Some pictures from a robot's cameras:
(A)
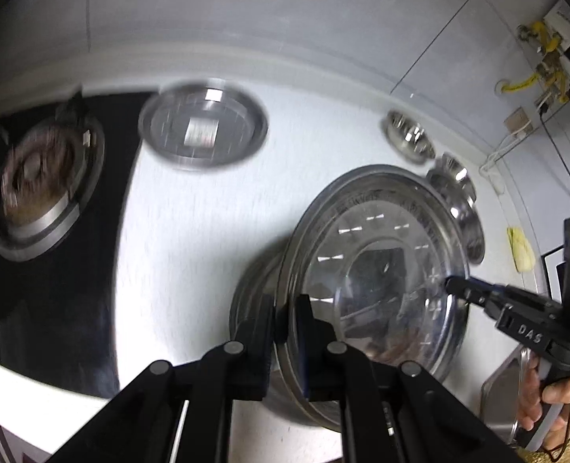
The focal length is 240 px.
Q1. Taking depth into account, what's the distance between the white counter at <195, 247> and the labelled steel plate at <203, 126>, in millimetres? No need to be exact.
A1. Around 158 mm

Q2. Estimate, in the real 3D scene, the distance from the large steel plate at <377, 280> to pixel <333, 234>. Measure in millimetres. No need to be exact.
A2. Around 37 mm

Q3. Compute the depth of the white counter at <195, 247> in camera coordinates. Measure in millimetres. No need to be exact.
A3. Around 214 mm

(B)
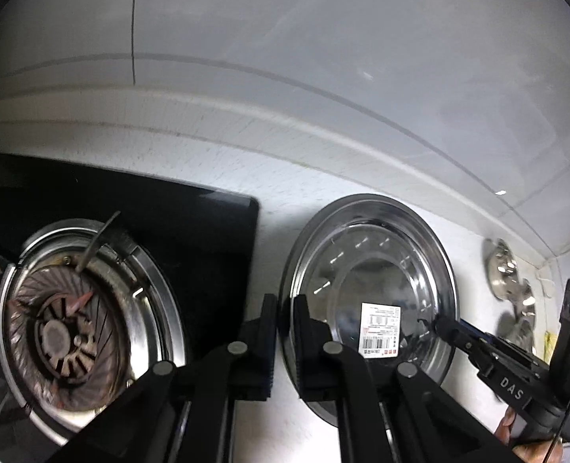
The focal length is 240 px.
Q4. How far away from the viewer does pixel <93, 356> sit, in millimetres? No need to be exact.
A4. Around 101 mm

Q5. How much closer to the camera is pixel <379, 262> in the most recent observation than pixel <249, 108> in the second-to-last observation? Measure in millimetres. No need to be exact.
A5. 131 mm

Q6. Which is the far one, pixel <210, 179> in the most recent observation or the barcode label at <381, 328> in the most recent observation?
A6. Pixel <210, 179> in the most recent observation

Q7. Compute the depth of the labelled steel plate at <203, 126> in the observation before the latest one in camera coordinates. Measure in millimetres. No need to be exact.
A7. Around 272 mm

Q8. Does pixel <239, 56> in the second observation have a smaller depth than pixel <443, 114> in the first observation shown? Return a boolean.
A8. True

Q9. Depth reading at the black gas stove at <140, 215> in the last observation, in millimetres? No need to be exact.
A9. Around 171 mm

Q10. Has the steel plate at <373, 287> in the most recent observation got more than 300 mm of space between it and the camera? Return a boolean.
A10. False

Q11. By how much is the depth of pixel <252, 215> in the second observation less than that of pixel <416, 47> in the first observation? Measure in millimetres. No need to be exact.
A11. 77 mm

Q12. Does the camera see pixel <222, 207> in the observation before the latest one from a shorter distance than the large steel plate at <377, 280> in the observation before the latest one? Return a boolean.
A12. False

